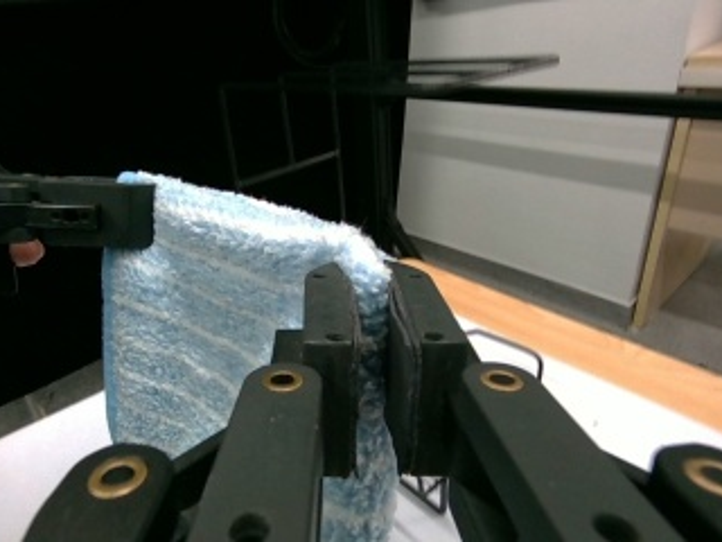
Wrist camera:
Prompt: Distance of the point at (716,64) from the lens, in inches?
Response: 43.3 inches

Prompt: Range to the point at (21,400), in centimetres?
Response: 135.5 centimetres

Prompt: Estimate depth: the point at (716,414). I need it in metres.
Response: 0.415 metres

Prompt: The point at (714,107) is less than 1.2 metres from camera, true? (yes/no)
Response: Yes

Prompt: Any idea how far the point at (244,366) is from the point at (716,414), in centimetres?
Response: 42.1 centimetres

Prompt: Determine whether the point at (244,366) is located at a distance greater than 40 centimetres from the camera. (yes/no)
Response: No

